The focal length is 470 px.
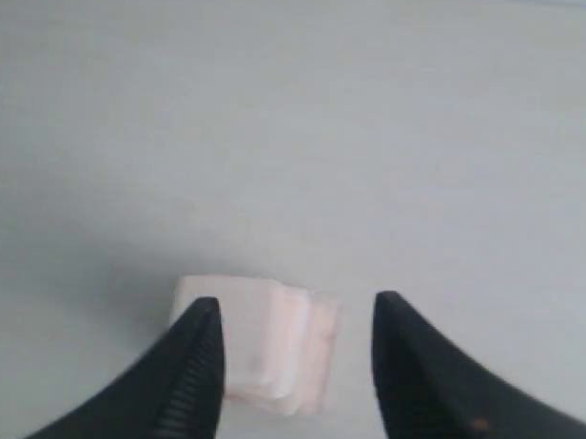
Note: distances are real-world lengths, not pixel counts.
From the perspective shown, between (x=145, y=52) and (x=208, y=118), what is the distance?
116 mm

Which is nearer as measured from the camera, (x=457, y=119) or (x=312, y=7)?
(x=457, y=119)

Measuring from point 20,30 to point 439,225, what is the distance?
52.0 cm

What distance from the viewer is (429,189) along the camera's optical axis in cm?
42.5

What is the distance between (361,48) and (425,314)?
10.54 inches

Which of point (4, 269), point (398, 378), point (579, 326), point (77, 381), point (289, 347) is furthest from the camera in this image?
point (4, 269)

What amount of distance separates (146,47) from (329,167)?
9.92 inches

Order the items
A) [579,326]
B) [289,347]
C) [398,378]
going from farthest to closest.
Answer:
[579,326] → [289,347] → [398,378]

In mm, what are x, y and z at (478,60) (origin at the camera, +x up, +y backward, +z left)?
(154, -451, -179)

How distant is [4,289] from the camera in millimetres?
454

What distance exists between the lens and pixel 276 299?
10.96 inches

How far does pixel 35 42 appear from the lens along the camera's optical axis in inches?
21.14

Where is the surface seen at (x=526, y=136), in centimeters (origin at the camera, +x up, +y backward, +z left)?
(7.5, -42.6, -21.1)

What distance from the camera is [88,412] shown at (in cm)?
7.2

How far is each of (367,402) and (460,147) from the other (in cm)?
23.7

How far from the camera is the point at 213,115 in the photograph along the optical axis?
18.80 inches

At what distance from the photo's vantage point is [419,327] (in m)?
0.098

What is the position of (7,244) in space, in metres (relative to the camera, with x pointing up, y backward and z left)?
(-0.025, -0.469, 0.283)

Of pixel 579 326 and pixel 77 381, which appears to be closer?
pixel 579 326

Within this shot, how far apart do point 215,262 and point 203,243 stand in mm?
23

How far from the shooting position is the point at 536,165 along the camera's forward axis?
418mm

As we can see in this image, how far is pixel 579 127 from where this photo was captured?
421mm

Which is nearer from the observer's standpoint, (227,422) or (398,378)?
(398,378)
